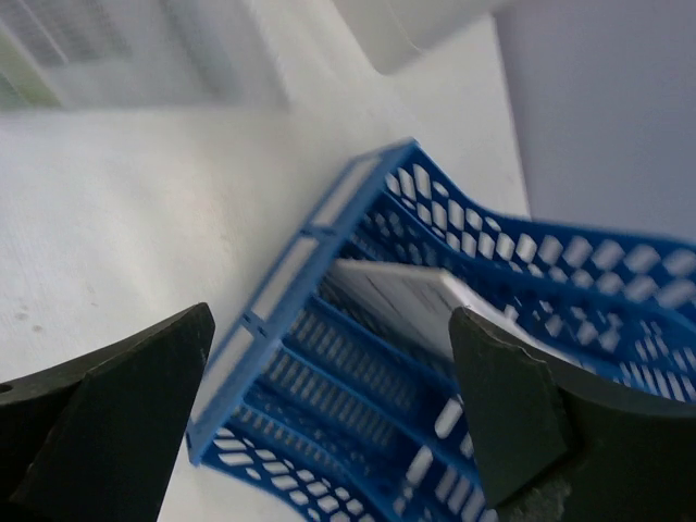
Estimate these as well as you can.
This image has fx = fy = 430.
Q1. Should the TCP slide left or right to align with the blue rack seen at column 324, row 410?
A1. Left

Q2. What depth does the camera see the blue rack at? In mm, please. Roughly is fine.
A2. 464 mm

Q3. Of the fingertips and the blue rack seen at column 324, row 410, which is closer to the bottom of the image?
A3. The blue rack seen at column 324, row 410

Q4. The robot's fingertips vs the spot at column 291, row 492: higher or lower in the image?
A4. Higher

